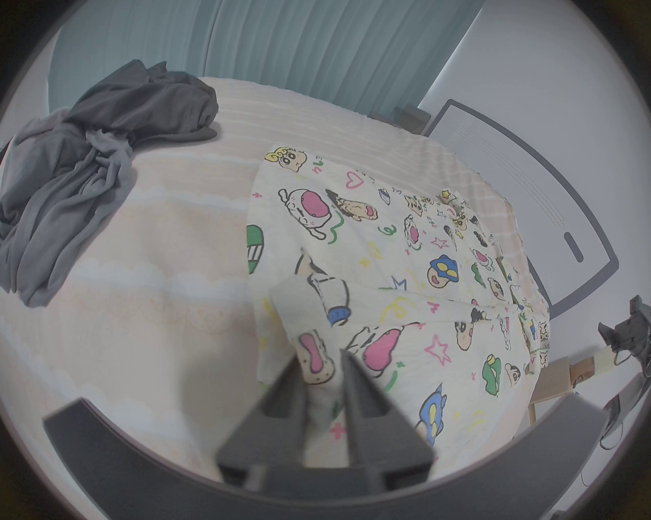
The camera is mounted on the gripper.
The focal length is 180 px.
[request] For the spot at (255, 116) and the spot at (421, 393), which is farther from the camera?
[reply] spot at (255, 116)
[request] For the spot at (177, 312) and the spot at (316, 254), which is farther from the camera?
[reply] spot at (316, 254)
[request] For the spot at (334, 241) and the spot at (342, 136), which is farther from the camera?
[reply] spot at (342, 136)
[request] Could you estimate how far the spot at (261, 333) is from the camera (cm)?
[reply] 8.7
